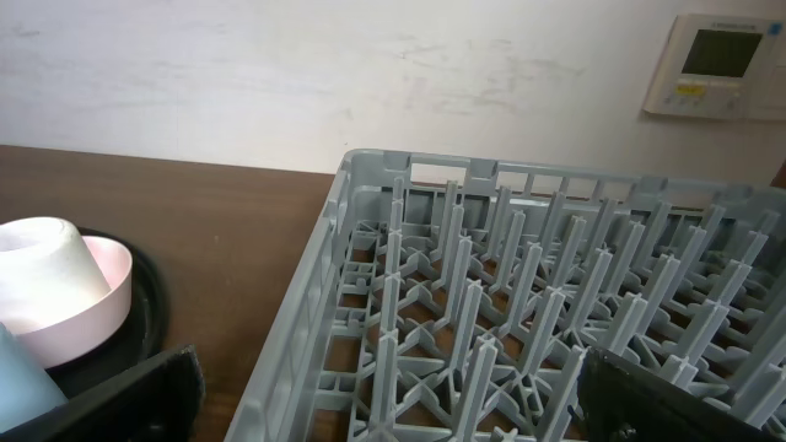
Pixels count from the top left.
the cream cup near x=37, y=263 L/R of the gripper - Left.
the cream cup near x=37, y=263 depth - 25.6 cm.
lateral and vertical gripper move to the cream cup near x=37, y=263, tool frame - Left: 22.9 cm and down: 6.1 cm.
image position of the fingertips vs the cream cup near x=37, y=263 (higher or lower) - Lower.
